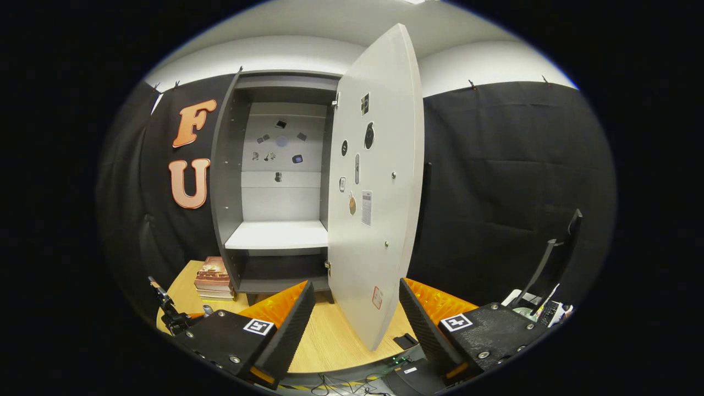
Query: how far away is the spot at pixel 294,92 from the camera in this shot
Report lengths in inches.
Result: About 20.9 in
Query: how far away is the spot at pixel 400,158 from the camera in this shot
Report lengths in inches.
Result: About 8.1 in
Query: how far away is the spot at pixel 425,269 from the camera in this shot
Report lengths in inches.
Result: About 46.7 in
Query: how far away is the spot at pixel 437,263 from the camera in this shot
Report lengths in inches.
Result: About 43.4 in
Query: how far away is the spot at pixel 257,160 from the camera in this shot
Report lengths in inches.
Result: About 27.7 in
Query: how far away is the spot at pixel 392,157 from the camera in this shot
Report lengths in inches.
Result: About 8.8 in
